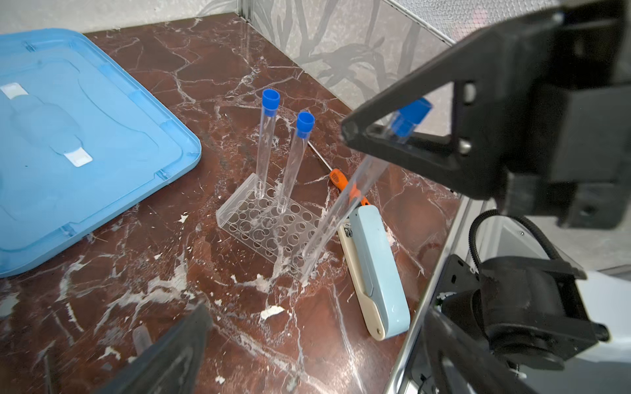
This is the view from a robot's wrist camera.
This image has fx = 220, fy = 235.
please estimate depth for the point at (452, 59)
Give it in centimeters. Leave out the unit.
8.8

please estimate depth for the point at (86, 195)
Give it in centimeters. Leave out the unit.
26.3

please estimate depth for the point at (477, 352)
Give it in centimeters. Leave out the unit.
6.8

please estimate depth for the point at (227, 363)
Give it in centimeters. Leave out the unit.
22.8

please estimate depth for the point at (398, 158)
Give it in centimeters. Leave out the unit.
12.1

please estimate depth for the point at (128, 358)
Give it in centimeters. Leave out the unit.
20.9

